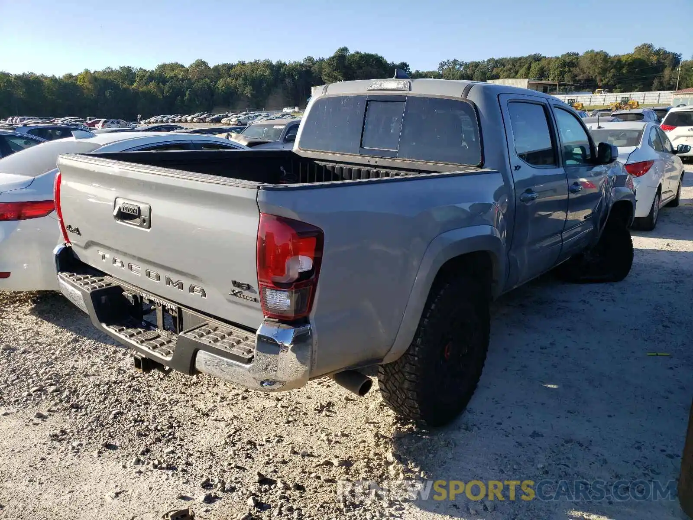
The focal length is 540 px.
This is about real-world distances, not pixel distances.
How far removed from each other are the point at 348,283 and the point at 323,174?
2357mm

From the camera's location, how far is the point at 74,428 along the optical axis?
323 cm

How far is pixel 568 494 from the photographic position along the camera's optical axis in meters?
2.67

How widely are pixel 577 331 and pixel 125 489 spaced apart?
3.69 meters

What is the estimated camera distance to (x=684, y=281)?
5898 millimetres

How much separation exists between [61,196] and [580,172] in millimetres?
4001

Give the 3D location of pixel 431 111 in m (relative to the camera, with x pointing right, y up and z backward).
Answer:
(0.60, 1.05, -3.81)

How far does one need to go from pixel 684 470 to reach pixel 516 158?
2.08m

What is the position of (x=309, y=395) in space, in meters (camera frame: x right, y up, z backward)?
(-0.25, -0.91, -3.63)

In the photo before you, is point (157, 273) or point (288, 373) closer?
point (288, 373)

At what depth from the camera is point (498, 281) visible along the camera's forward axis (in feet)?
11.6

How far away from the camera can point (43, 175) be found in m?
4.69

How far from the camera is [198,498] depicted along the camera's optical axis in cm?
263

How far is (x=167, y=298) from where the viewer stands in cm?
279

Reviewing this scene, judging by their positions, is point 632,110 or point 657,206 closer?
point 657,206

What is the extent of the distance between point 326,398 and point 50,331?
2.60 m

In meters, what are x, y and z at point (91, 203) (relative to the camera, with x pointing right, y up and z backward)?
(-1.46, 0.32, -3.10)

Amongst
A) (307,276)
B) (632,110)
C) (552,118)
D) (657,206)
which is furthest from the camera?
(632,110)

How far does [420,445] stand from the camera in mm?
3059

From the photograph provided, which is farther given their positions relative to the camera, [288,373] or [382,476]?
[382,476]

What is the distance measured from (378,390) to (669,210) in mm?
9160

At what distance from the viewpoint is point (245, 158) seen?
4.41 meters

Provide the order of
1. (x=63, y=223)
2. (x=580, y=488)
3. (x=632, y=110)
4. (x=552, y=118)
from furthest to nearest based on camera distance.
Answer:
1. (x=632, y=110)
2. (x=552, y=118)
3. (x=63, y=223)
4. (x=580, y=488)
